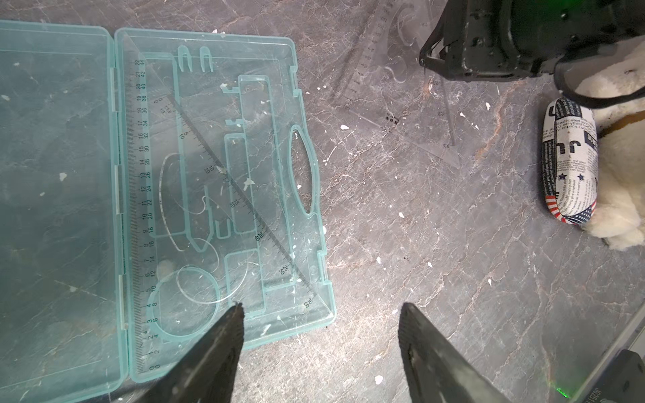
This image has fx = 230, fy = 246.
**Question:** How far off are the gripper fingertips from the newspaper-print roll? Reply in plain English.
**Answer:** The newspaper-print roll sits 14.3 in from the gripper's fingertips.

